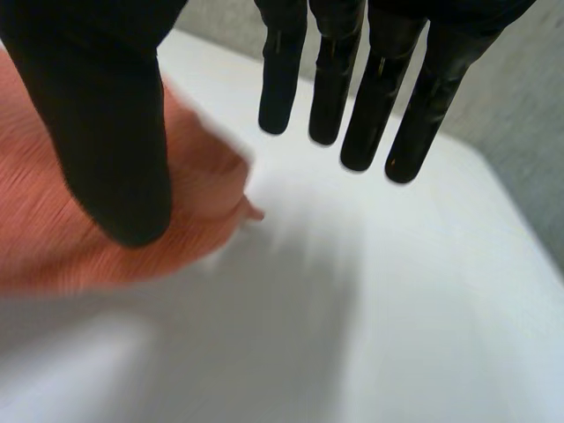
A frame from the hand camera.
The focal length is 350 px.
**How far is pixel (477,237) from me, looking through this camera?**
Looks like 13.2 inches.

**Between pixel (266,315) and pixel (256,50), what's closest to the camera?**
That's pixel (266,315).

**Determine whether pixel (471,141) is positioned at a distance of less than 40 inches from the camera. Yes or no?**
Yes

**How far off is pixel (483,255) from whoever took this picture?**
I'd estimate 12.3 inches.

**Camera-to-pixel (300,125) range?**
It's 16.8 inches away.

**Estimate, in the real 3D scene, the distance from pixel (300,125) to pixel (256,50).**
Roughly 10.5 inches in a straight line.

